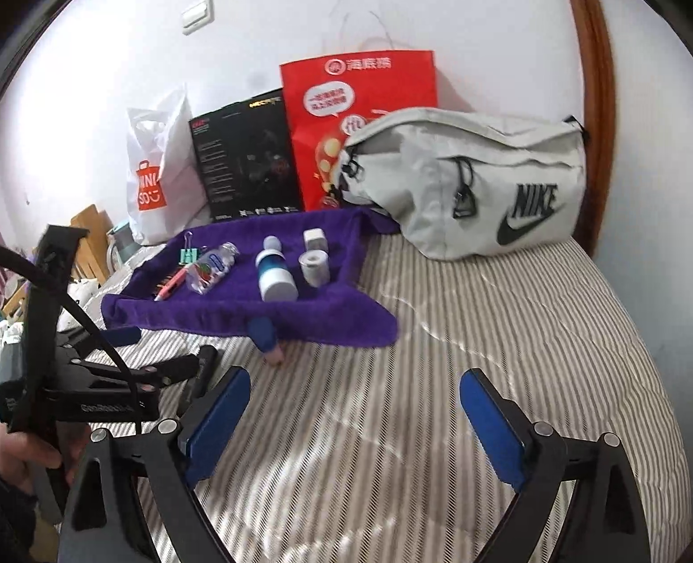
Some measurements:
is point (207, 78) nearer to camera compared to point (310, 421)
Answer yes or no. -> No.
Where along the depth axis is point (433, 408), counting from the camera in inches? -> 6.8
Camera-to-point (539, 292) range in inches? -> 9.9
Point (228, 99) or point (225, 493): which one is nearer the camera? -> point (225, 493)
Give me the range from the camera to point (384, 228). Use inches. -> 15.0
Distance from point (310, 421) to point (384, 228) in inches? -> 11.0
